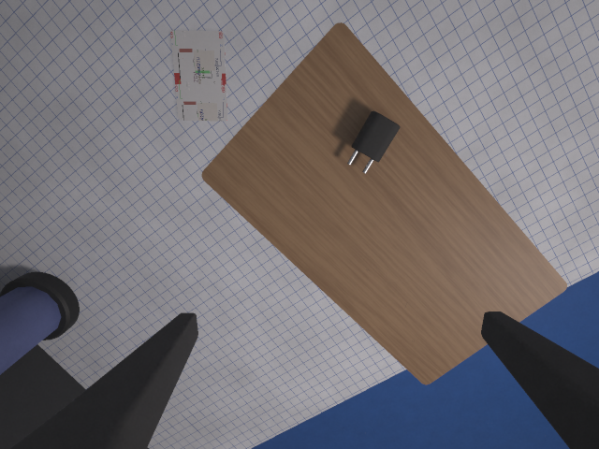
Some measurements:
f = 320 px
Give me the range from the camera to the plug at pixel (x=374, y=138). Answer in centimetres. 32.5 centimeters
Give me the range from the camera to the card at pixel (x=199, y=75). Answer in centimetres. 33.5 centimeters
Give me the range from the camera to the surface at (x=178, y=46). Answer in centimetres. 32.8 centimeters
Give me the range from the camera to the surface at (x=275, y=315). Answer in centimetres. 41.7 centimeters
Give me the range from the camera to the surface at (x=463, y=272). Answer in centimetres. 39.0 centimeters
Give me the range from the camera to the surface at (x=249, y=177). Answer in centimetres. 36.5 centimeters
In this image, is the surface at (x=200, y=148) over 72 centimeters away from the camera? Write 1 for yes and 0 for no. 0
